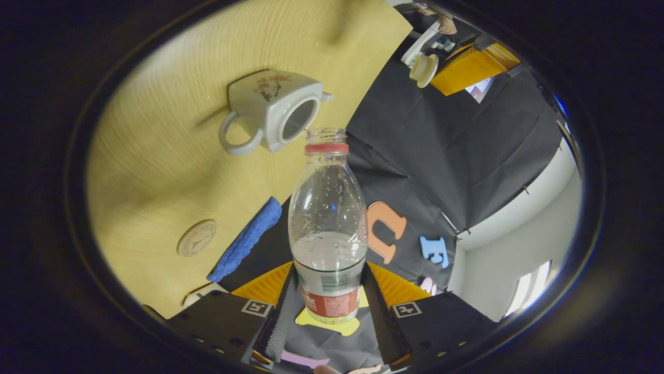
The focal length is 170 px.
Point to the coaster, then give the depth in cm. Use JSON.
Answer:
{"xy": [196, 238], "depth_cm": 21.8}

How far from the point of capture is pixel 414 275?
0.823 meters

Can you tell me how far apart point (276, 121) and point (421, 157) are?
1030 mm

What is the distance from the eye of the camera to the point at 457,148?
88.0 centimetres

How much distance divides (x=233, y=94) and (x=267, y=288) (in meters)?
0.175

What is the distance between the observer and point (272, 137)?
12.8 centimetres

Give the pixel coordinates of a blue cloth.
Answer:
(243, 240)

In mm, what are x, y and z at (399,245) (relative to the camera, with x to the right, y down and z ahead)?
(381, 360, 856)

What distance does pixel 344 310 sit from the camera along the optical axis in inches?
4.48

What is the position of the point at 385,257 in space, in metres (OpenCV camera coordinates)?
(0.274, 0.397, 0.780)

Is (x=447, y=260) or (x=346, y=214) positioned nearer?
(x=346, y=214)

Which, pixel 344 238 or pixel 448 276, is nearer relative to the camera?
pixel 344 238

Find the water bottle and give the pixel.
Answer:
(327, 228)

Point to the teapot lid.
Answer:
(423, 69)

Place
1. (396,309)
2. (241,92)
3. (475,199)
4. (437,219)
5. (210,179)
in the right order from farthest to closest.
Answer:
(437,219)
(475,199)
(210,179)
(241,92)
(396,309)

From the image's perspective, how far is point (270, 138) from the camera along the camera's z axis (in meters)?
0.126

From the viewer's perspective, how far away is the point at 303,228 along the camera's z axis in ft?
0.338

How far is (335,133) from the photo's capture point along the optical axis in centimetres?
10.4

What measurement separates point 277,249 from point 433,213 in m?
1.174

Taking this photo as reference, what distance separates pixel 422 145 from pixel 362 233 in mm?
966

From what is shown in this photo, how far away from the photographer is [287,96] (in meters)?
0.102
